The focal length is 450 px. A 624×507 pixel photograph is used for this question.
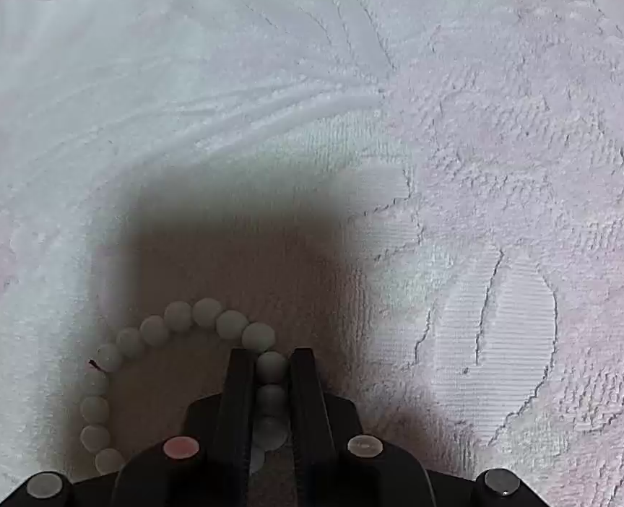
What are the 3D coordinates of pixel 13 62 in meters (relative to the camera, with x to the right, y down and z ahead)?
(-0.229, -0.151, 0.265)

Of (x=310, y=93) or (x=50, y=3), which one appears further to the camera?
(x=50, y=3)

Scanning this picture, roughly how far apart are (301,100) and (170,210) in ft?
0.236

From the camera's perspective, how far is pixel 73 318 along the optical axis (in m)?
0.144

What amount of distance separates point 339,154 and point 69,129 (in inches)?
5.63

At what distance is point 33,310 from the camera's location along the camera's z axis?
0.148 meters

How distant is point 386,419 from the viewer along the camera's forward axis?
118 mm

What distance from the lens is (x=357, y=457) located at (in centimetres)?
7.8

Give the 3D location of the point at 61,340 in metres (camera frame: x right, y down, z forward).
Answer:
(-0.090, 0.032, 0.140)

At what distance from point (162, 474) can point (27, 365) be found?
0.103 metres

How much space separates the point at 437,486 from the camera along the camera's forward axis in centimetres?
7.5

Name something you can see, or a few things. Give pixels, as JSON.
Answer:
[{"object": "white bead bracelet", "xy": [179, 322]}]

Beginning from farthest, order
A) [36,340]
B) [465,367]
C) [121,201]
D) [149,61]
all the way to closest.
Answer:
[149,61] → [121,201] → [36,340] → [465,367]

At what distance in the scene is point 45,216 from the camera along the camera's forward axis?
6.73 inches

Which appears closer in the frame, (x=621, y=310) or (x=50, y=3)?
(x=621, y=310)

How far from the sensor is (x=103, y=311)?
5.65 inches

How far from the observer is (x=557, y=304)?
12.7 centimetres

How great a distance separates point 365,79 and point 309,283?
0.098 metres
